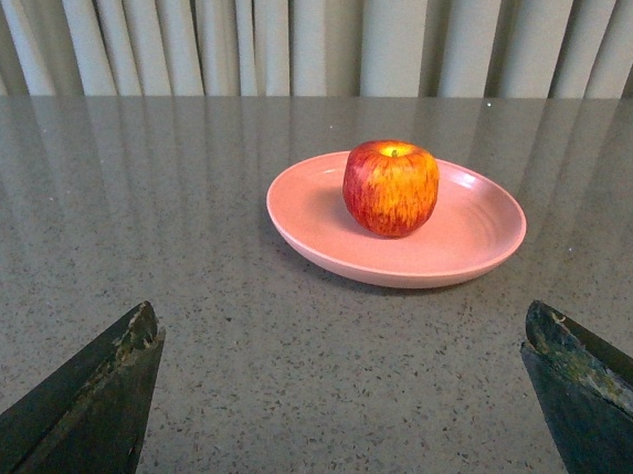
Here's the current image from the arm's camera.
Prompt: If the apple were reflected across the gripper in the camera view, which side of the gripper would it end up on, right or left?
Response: Left

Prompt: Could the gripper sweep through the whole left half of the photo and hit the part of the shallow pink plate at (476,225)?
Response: No

